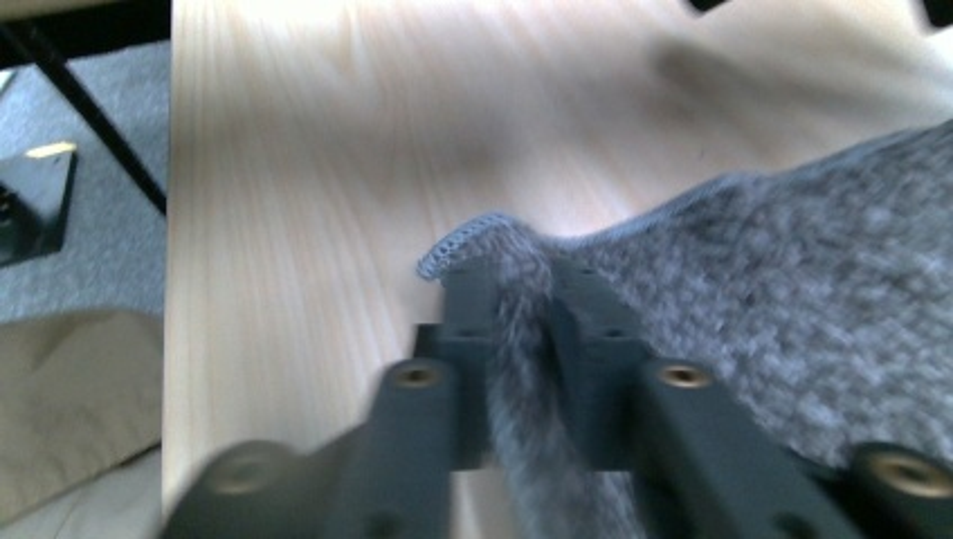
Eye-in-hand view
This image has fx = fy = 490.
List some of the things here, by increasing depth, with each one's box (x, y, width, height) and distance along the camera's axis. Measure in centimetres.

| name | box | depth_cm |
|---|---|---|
| black plastic object | [634, 359, 227, 180] | 5.9 |
| black plastic object | [548, 258, 104, 211] | 8.8 |
| beige cushion | [0, 310, 162, 213] | 22.0 |
| black plastic object | [0, 150, 74, 117] | 115.3 |

